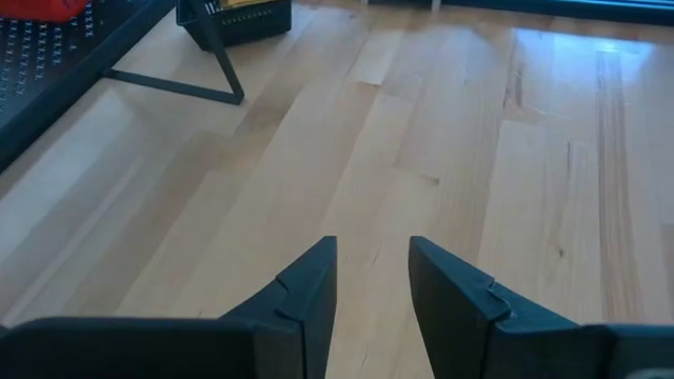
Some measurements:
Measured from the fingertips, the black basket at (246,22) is 444 mm away.
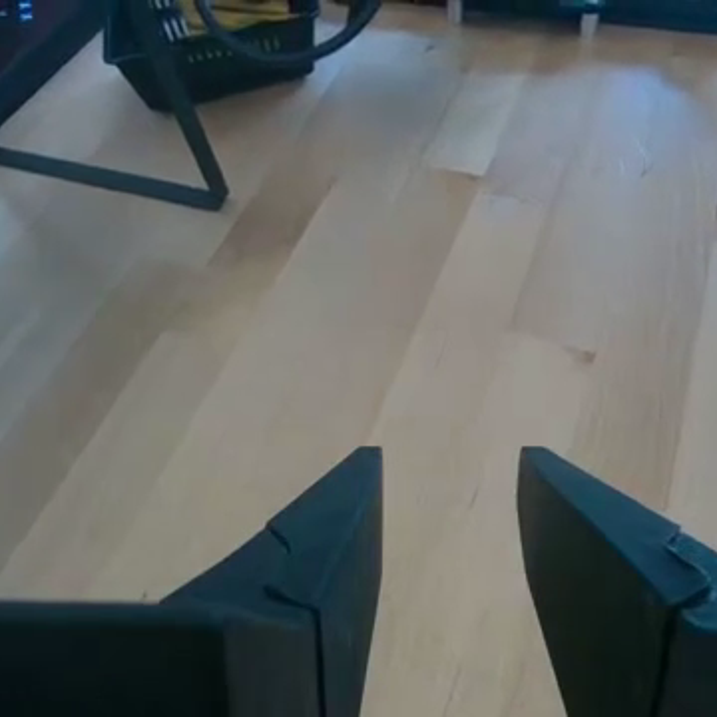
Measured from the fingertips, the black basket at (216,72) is 448 mm away.
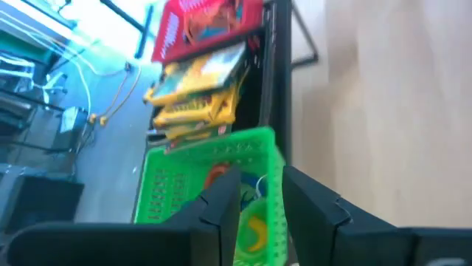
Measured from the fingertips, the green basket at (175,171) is 184 mm away.
